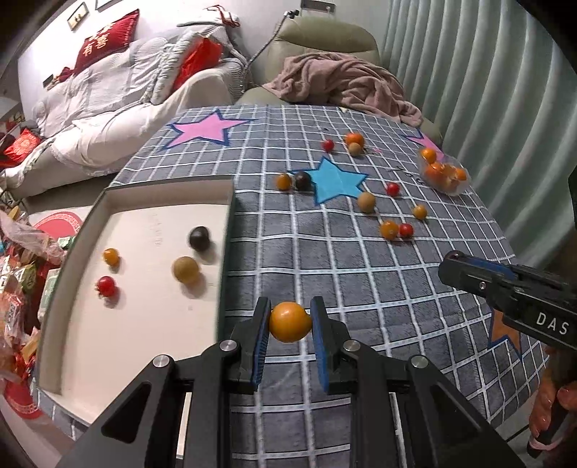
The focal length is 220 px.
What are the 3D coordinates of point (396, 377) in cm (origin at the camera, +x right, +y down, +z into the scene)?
(3.8, 4.7, 6.3)

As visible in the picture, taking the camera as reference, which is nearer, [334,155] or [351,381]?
[351,381]

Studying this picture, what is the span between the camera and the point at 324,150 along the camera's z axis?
0.39m

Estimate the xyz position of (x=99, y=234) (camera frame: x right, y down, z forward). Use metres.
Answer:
(-0.266, -0.016, 0.224)

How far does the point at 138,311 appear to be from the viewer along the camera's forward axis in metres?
0.17

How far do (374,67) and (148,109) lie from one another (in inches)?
44.72

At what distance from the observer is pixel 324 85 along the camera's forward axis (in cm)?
78.5

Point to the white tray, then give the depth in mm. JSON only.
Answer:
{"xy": [144, 317], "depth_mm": 170}

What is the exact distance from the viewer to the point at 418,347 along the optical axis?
0.18 metres

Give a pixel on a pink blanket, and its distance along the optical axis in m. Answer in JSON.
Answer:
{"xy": [343, 84], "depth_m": 0.788}

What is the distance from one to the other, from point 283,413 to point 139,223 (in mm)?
271

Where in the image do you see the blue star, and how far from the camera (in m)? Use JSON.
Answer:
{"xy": [332, 178], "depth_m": 0.331}

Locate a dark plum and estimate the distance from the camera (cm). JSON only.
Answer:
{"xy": [199, 238], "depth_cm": 21.0}

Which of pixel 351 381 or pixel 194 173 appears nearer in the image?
pixel 351 381

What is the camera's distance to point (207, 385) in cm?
5.7

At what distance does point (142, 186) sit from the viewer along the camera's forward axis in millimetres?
248

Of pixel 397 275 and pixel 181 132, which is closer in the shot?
pixel 397 275

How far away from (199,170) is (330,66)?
0.85 m

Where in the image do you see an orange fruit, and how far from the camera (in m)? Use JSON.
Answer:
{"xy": [290, 321], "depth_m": 0.105}

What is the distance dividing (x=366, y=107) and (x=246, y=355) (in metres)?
1.02

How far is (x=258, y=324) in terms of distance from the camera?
9.4 centimetres

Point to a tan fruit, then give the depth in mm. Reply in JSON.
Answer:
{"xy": [185, 269], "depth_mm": 185}

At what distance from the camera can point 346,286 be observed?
0.710 feet
